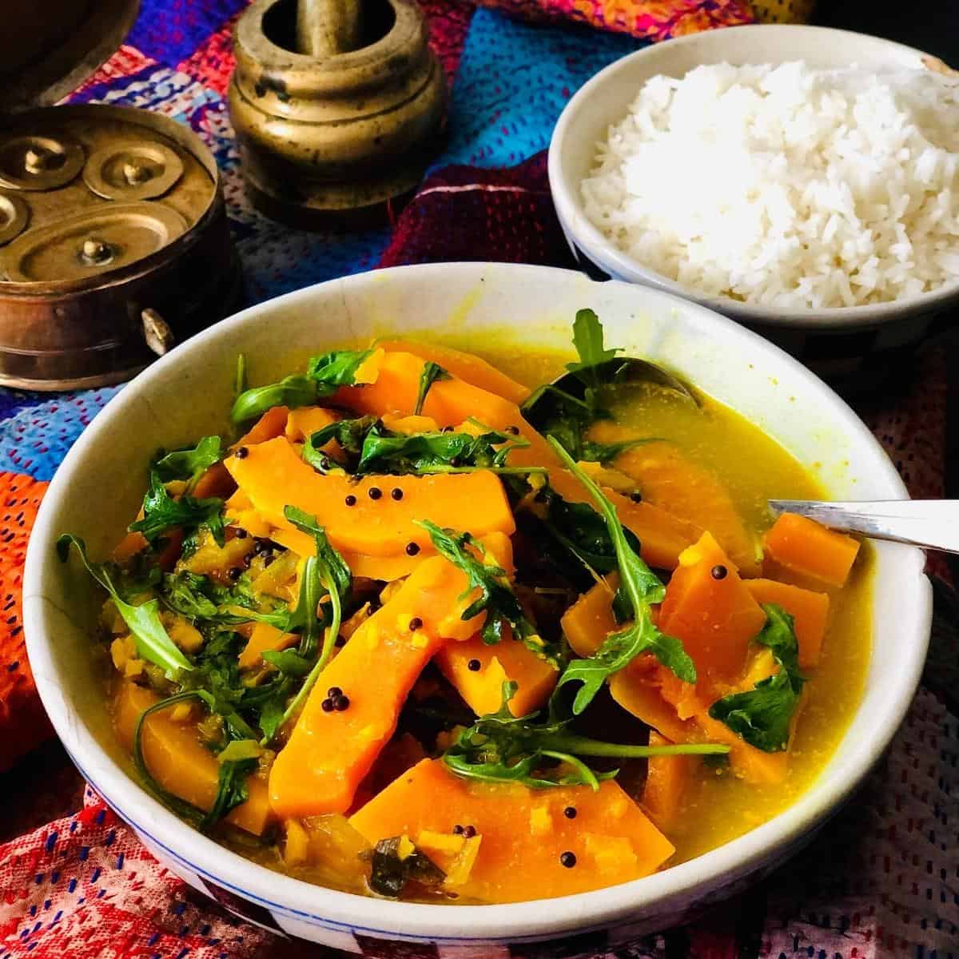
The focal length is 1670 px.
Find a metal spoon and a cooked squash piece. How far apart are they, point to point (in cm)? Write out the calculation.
Metal spoon: at (605, 380), depth ≈ 41.2 cm
Cooked squash piece: at (519, 831), depth ≈ 31.4 cm
Offset in the image plane ≈ 9.4 cm
Depth offset = 41.2 − 31.4 = 9.8 cm
Distance = √(offset in the image plane² + depth offset²) = √(9.4² + 9.8²) = 13.6 cm
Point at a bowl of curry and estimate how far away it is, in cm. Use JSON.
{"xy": [467, 606], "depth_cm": 32.4}
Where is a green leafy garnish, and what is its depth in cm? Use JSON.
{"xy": [541, 749], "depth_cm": 32.0}
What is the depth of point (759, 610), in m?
0.338
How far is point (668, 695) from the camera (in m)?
0.331
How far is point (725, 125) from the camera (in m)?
0.499
